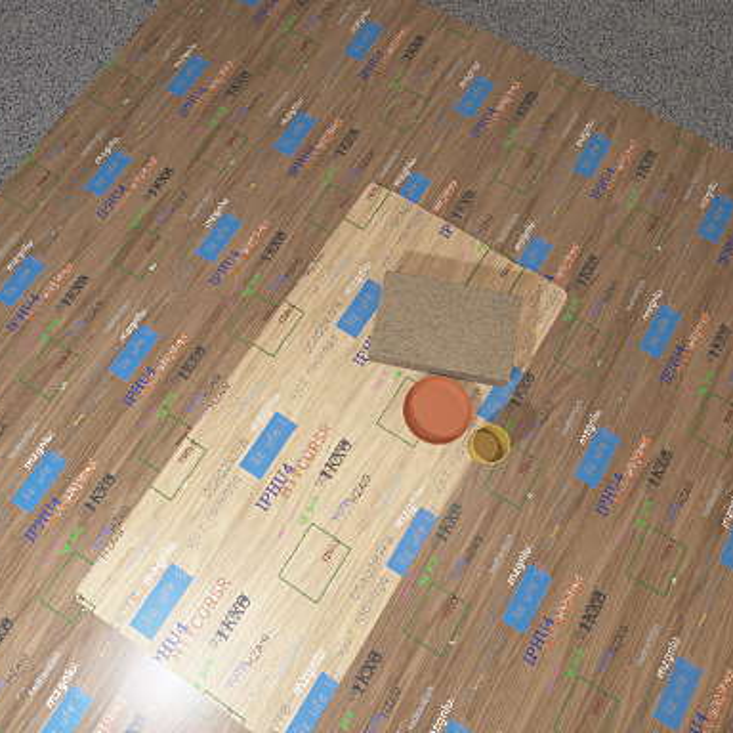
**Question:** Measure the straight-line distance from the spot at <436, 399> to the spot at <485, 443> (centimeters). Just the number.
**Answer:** 7.6

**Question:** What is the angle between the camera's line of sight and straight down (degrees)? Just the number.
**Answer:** 13

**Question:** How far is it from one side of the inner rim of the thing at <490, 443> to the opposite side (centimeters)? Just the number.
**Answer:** 3.9

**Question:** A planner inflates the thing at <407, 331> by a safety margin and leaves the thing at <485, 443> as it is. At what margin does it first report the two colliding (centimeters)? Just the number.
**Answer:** 5.3

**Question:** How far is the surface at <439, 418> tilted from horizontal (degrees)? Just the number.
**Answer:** 0

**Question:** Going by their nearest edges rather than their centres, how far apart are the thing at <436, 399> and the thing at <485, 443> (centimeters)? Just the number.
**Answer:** 0.8

